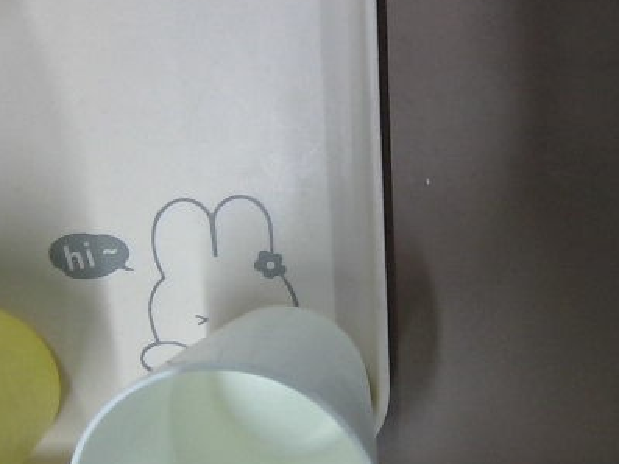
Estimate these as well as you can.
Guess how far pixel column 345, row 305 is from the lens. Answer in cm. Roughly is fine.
Approximately 25 centimeters.
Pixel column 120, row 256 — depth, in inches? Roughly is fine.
Approximately 10 inches.
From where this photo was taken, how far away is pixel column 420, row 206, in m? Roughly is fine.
Approximately 0.24 meters.
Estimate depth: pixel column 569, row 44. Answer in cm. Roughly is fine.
Approximately 22 centimeters.
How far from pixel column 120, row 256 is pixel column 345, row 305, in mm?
Approximately 79 millimeters.
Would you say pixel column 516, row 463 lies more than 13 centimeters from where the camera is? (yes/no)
Yes.
